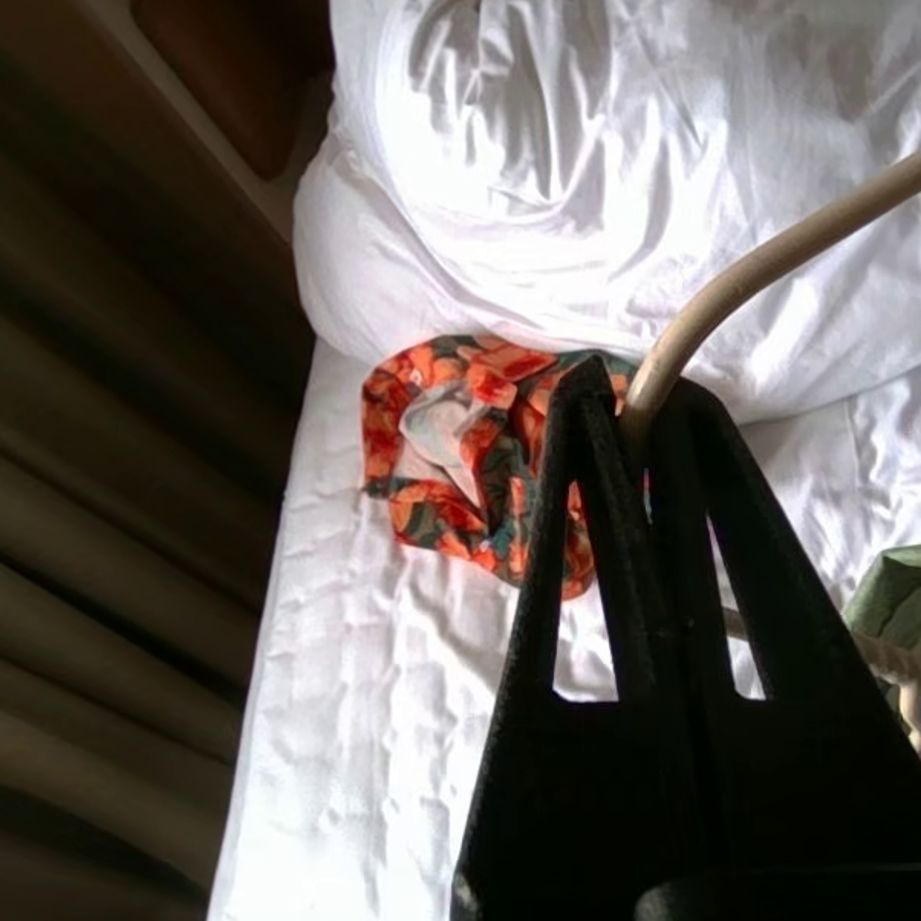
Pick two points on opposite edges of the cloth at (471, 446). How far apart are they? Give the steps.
Actual size ~ 22.9 cm
Edges: (432, 548), (511, 344)
Apparent size = sqrt((511 - 432)**2 + (548 - 344)**2) = 219 px
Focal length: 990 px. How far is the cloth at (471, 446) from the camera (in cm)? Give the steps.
Depth = focal length * actual size / apparent size = 990 * 22.9 / 219 = 103.5 cm
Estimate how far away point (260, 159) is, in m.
1.439
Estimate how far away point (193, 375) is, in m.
1.902
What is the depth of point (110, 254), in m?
1.822
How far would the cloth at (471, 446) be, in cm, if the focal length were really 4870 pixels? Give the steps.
Depth = focal length * actual size / apparent size = 4870 * 22.9 / 219 = 509.2 cm
